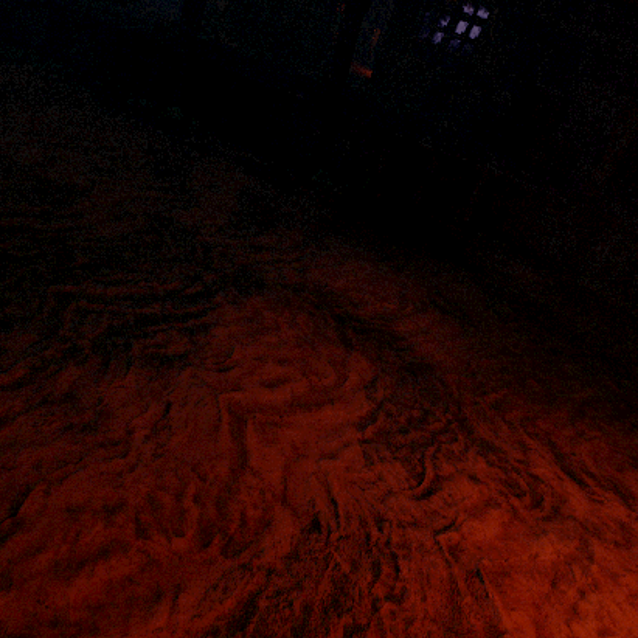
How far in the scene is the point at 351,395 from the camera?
341cm

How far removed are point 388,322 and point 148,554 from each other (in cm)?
260

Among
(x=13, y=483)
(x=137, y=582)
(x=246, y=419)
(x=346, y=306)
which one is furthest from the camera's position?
(x=346, y=306)

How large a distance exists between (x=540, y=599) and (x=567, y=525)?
0.58 meters

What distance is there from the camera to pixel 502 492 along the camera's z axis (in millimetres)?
3080

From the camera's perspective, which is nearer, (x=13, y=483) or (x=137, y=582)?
(x=137, y=582)

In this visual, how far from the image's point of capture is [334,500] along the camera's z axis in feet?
8.84

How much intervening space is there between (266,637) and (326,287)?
279cm

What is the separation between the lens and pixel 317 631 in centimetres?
219

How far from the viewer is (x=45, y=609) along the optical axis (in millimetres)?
1986

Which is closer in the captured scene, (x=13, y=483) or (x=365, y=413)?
(x=13, y=483)

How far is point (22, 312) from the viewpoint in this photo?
3.16 meters

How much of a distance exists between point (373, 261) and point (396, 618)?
350 centimetres

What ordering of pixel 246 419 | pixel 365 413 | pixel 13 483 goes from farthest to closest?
pixel 365 413 → pixel 246 419 → pixel 13 483

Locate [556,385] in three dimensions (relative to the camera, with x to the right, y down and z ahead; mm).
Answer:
(2054, 548, 4264)

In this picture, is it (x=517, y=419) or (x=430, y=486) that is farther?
(x=517, y=419)

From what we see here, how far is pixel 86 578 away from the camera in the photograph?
2.08 meters

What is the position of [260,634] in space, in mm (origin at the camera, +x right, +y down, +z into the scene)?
(-213, 1182, 2125)

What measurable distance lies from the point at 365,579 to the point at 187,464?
1.00m

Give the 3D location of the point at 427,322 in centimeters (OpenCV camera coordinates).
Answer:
(100, 0, 449)

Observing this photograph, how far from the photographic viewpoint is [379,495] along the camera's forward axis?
281 centimetres

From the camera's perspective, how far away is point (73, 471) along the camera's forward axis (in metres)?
2.41

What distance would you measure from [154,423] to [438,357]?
2.27 metres
